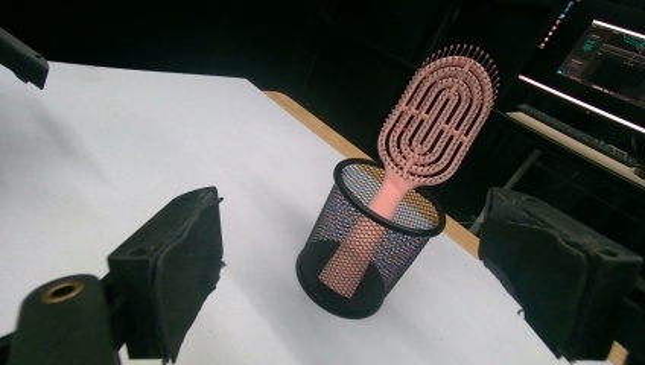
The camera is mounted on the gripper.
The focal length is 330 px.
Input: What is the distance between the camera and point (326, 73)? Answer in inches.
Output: 58.7
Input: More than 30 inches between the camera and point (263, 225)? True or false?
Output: false
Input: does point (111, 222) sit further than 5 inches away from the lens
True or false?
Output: true
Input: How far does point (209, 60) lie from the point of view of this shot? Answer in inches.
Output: 46.0
